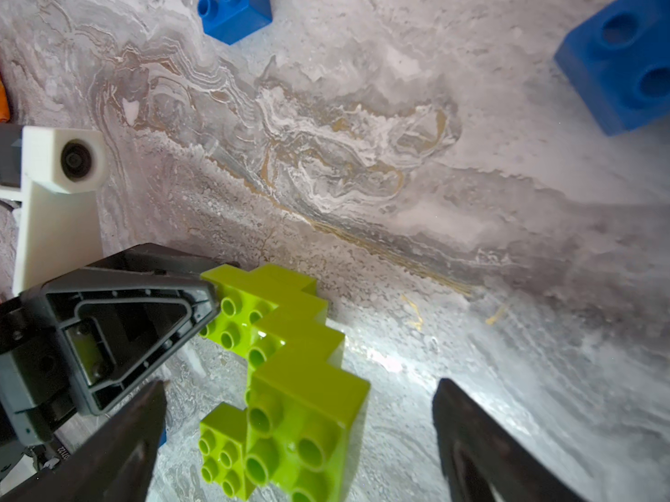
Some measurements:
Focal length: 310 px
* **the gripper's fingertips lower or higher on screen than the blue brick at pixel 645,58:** Lower
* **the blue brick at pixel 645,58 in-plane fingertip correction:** Right 9 cm, up 9 cm
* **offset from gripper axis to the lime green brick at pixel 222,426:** Left 4 cm, down 8 cm
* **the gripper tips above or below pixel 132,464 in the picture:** Above
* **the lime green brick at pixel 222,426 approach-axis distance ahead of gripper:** 4 cm
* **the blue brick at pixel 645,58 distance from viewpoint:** 8 cm
